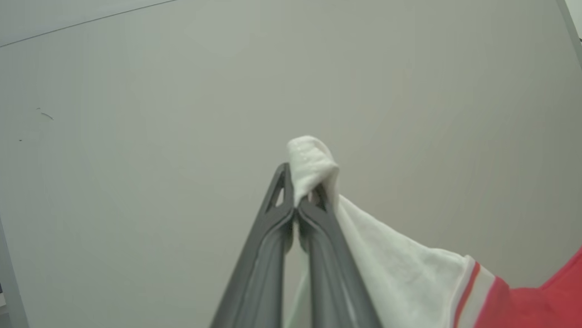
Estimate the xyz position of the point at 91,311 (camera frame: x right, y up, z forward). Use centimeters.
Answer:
(-34.0, -25.3, 45.2)

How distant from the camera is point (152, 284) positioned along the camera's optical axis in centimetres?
45.9

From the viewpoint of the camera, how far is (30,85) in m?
0.436

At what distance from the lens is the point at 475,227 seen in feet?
1.610

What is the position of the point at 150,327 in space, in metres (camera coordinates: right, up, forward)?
(-0.239, -0.278, 0.457)

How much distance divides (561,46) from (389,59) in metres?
0.397

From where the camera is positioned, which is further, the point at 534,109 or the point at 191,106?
the point at 534,109

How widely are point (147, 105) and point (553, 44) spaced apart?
804mm

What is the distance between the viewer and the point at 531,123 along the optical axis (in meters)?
0.498

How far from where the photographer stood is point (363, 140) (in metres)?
0.472

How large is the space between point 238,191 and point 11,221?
39.2 centimetres

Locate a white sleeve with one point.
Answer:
(401, 280)

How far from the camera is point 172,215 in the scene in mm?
459

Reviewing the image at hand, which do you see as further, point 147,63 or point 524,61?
point 524,61

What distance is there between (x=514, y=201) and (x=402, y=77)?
1.003 ft

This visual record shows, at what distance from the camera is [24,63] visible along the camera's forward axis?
0.436 metres

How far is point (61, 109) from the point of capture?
0.440 metres
